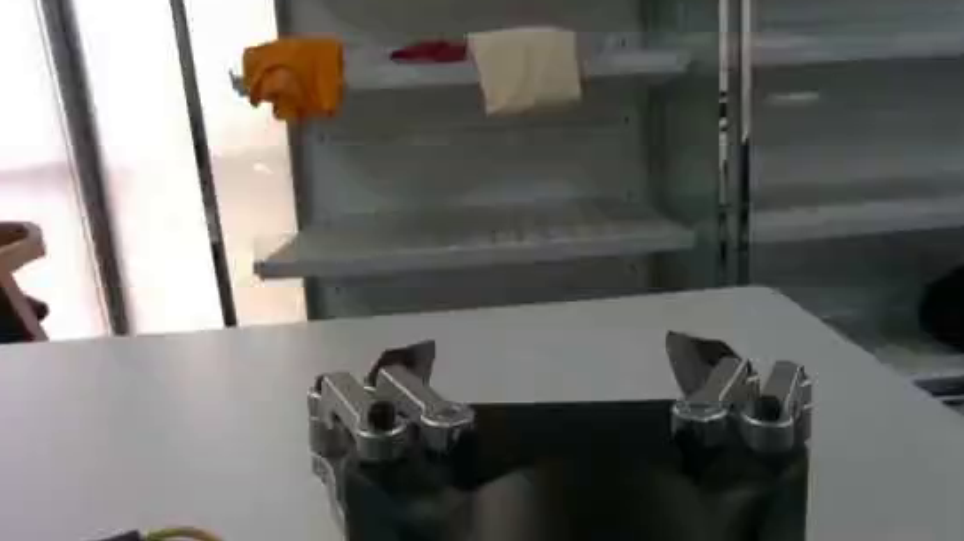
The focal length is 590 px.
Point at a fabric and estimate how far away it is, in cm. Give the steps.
Pixel: (524, 59)
Opposite edges: (479, 74), (578, 63)
Size in the image = √((578 − 479)² + (74 − 63)²) = 100 px
Physical size ≈ 19.3 cm
Depth = focal length × physical size / size in the image = 590 × 19.3 / 100 = 113.9 cm
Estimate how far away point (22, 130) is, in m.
1.72
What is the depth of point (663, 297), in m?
0.66
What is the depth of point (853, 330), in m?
1.54
